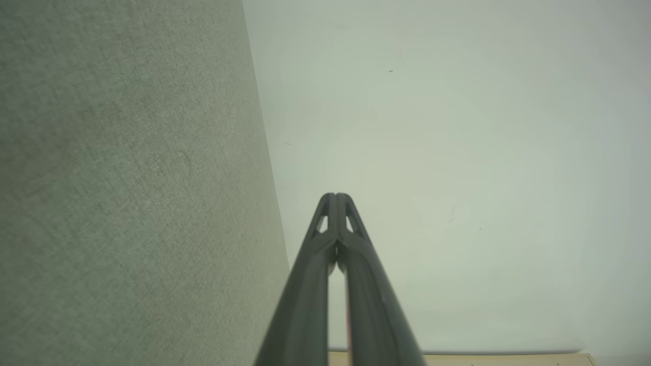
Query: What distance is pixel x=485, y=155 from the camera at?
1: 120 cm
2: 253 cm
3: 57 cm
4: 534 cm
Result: 3
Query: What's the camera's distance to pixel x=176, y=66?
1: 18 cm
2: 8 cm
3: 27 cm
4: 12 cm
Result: 1
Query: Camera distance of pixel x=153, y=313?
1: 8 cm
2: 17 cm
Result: 2
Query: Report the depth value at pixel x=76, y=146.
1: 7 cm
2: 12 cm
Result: 2
